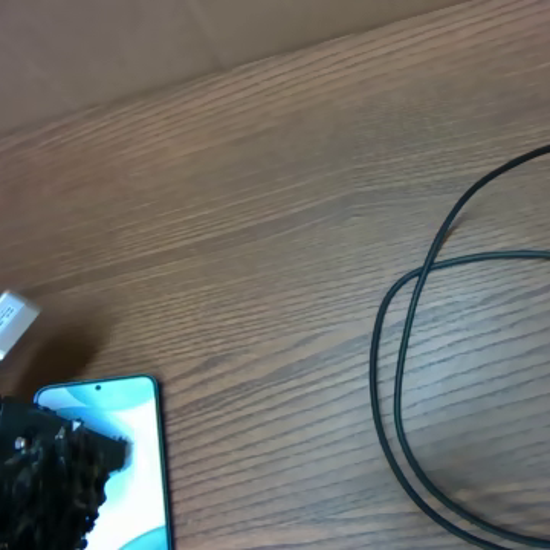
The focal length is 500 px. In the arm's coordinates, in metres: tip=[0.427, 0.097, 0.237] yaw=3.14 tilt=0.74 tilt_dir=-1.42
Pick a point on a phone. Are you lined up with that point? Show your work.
Phone: at (115, 404)
Where the gripper would land if lowered vertically: (403, 436)
Error right in the picture ≈ -0.204 m
Error up in the picture ≈ 0.020 m
Picture right, in the arm's axes = (cos(yaw), sin(yaw)) = (cos(3.14), sin(3.14)) = (-1.000, 0.002)
Picture up, in the arm's axes = (-sin(yaw), cos(yaw)) = (-0.002, -1.000)
Move = error right × picture right + error up × picture up = -0.204 × (-1.000, 0.002) + 0.020 × (-0.002, -1.000) = (0.204, -0.020) m
Goal = tip + move = (0.427, 0.097) + (0.204, -0.020) = (0.631, 0.077) m
Length of the move = √(0.204² + (-0.020)²) = 0.205 m
Lined up (within 0.02 m)? 0.205 ≥ 0.02, so no
